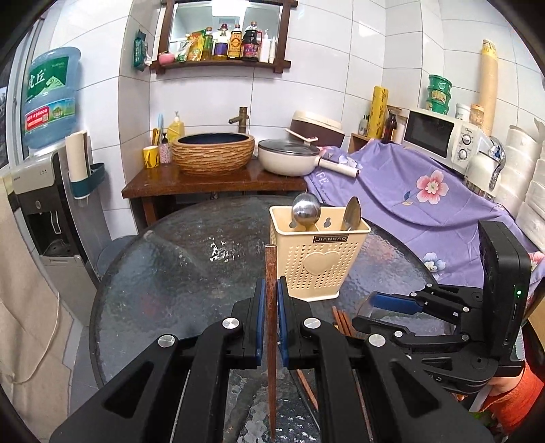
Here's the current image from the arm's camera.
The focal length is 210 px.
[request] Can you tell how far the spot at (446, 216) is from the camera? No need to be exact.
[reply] Approx. 61 cm.
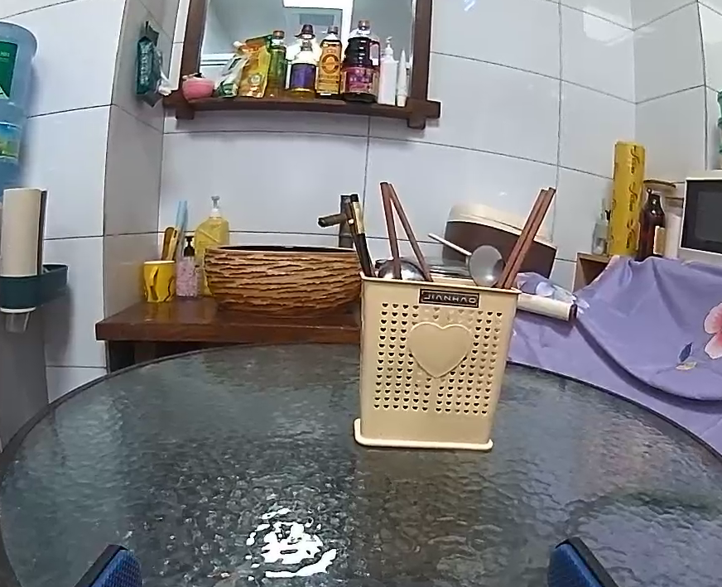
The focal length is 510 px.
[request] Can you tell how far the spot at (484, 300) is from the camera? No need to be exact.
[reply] Approx. 44 cm.
